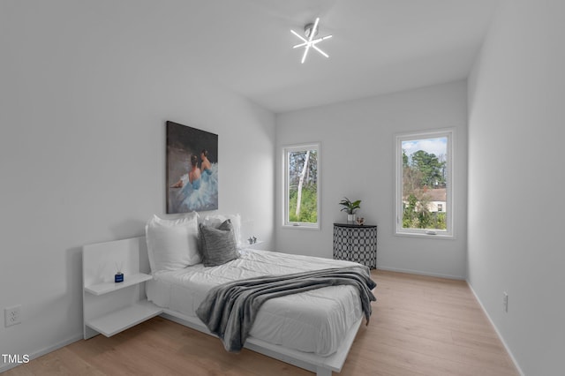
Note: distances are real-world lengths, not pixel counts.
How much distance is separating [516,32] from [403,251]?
312cm

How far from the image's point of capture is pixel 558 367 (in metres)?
1.31

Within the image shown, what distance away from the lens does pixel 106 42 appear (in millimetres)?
2479

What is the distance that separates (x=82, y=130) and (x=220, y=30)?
5.17 ft

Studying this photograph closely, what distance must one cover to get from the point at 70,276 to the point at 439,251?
4.47 m

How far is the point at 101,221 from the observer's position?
2.47 meters

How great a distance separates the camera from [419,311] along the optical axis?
9.34 ft

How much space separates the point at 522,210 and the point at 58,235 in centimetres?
349

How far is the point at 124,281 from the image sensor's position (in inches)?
96.9

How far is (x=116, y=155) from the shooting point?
2607 mm

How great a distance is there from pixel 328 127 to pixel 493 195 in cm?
284

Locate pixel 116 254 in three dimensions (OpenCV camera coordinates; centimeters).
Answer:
(-157, 63, 253)

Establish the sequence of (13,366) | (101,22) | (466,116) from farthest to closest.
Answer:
1. (466,116)
2. (101,22)
3. (13,366)

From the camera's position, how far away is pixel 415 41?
2846mm

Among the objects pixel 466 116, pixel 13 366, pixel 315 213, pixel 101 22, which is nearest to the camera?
pixel 13 366

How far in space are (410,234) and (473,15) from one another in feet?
9.42

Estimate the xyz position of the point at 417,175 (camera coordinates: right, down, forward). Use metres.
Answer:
(2.14, -0.20, 4.25)

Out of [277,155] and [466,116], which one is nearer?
[466,116]

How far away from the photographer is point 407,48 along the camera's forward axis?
2980 millimetres

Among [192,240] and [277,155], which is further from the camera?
[277,155]

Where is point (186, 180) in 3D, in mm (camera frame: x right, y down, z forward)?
(-1194, -94, 3334)

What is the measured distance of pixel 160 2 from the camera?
2252 millimetres

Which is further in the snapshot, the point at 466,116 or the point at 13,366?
the point at 466,116
